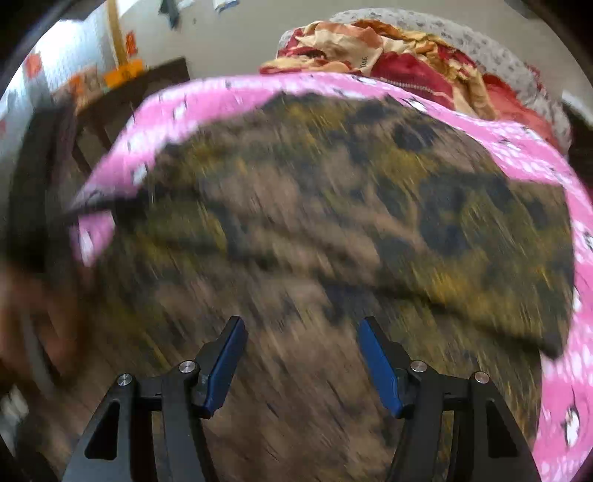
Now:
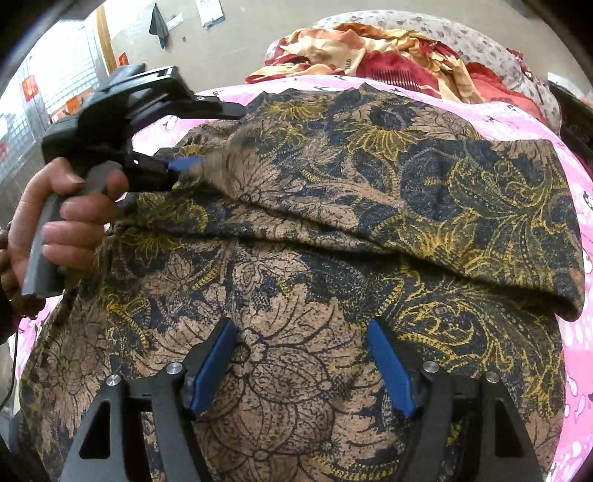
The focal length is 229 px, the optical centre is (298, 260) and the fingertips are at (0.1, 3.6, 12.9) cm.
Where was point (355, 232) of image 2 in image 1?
[375, 267]
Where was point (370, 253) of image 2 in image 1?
[388, 290]
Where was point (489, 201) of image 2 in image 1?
[497, 243]
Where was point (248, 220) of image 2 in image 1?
[269, 243]
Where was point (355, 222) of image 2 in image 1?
[375, 255]
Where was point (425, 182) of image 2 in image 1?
[441, 217]
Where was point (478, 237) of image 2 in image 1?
[484, 281]
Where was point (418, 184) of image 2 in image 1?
[435, 217]
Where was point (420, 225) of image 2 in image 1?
[433, 263]
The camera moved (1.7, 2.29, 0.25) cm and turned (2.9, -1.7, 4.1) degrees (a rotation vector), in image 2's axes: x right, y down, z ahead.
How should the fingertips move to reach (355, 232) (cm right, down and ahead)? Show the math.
Same point in image 1: (375, 267)
Lens distortion: small
With the camera's turn undone = (375, 267) rotated by (-2.9, 1.7, -4.1) degrees = (384, 273)
Disparity in y = 273 − 232 = 41 px
Pixels from centre = 273 − 260 = 13 px
Depth = (focal length × move down − pixels from centre × move ahead) / disparity = (229 × 2.29 − 13 × 0.25) / 41 = (524.41 − 3.25) / 41 = 521.16 / 41 = 12.7 cm
Right of the camera = (x − centre x) × depth / focal length = (355 − 298) × 12.7 / 229 = 3.2 cm
Down from the camera = (y − centre y) × depth / focal length = (232 − 260) × 12.7 / 229 = -1.6 cm
From the fingertips = (right, down, depth) − fingertips = (3.2, -1.6, 12.7) − (0.1, 3.6, 12.9) = (3.1, -5.2, -0.2) cm
Would the fingertips close on that exact spot? no
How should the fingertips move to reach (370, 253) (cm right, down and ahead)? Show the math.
Same point in image 1: (388, 290)
Lens distortion: small
With the camera's turn undone = (388, 290) rotated by (-2.9, 1.7, -4.1) degrees = (399, 295)
Disparity in y = 295 − 253 = 42 px
Pixels from centre = 295 − 260 = 35 px
Depth = (focal length × move down − pixels from centre × move ahead) / disparity = (229 × 2.29 − 35 × 0.25) / 42 = (524.41 − 8.75) / 42 = 515.66 / 42 = 12.3 cm
Right of the camera = (x − centre x) × depth / focal length = (370 − 298) × 12.3 / 229 = 3.9 cm
Down from the camera = (y − centre y) × depth / focal length = (253 − 260) × 12.3 / 229 = -0.4 cm
From the fingertips = (right, down, depth) − fingertips = (3.9, -0.4, 12.3) − (0.1, 3.6, 12.9) = (3.8, -4.0, -0.6) cm
Would the fingertips close on that exact spot? no
